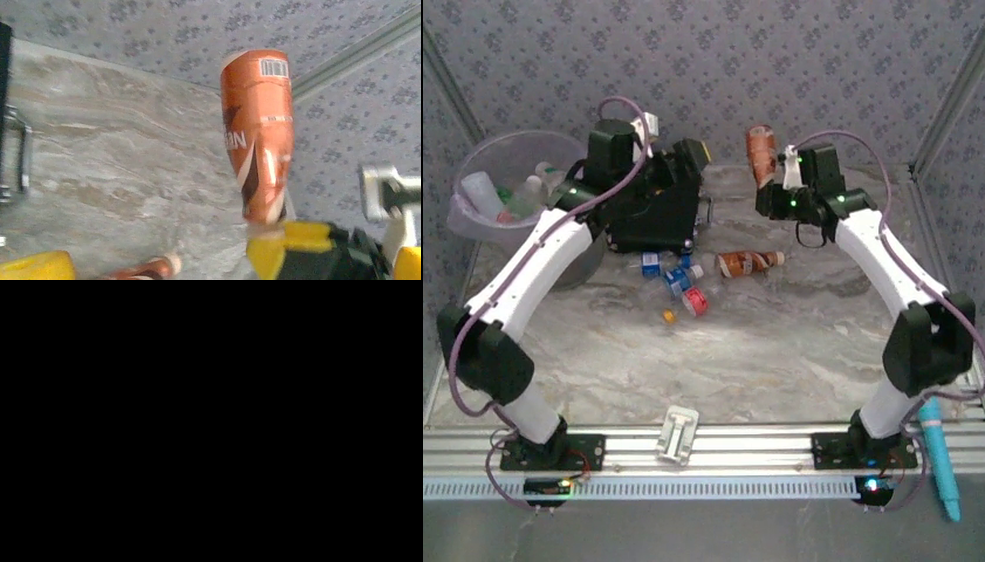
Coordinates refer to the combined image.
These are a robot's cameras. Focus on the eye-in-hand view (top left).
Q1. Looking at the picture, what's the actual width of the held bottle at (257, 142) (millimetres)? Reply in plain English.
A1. The breadth of the held bottle at (257, 142) is about 54 millimeters.

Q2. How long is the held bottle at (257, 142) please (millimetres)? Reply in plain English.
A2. In real life, the held bottle at (257, 142) is about 134 millimeters long.

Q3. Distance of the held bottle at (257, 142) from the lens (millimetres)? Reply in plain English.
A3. The depth of the held bottle at (257, 142) is 240 millimeters.

